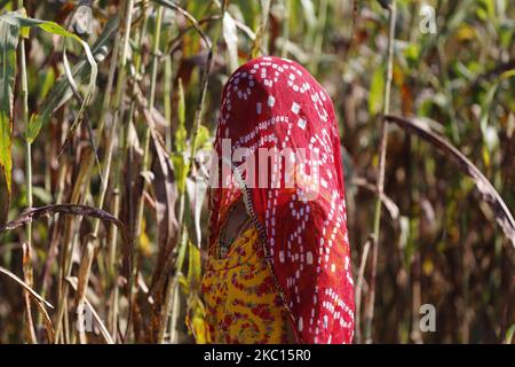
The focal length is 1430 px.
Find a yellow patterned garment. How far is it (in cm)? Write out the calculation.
Pixel: (243, 296)
Edge pixels: (232, 242), (253, 343)
Apparent size = √((253 - 232)² + (343 - 242)²) = 103 px
Real size ≈ 17.0 cm
Depth = focal length · real size / apparent size = 1430 · 17.0 / 103 = 236.0 cm
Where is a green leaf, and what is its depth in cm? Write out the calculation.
Pixel: (181, 122)
Edge pixels: (181, 80), (181, 151)
Apparent size = 151 - 80 = 71 px
Real size ≈ 13.7 cm
Depth = focal length · real size / apparent size = 1430 · 13.7 / 71 = 275.9 cm
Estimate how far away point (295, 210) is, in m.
2.289
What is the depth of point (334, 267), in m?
2.305
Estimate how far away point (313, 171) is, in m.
2.318
